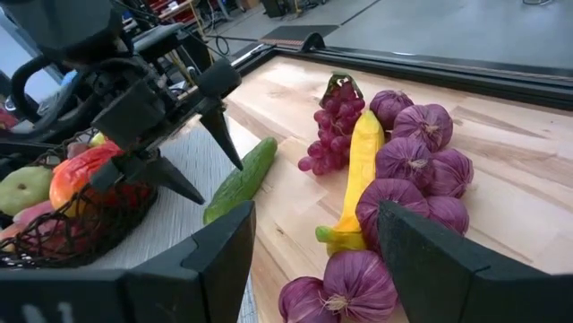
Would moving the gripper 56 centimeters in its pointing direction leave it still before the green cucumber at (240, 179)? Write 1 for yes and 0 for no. 0
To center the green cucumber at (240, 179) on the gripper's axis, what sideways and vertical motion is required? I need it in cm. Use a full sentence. Aligning the claw with the green cucumber at (240, 179) in the end effector's frame takes 7.6 centimeters to the left and 9.7 centimeters down.
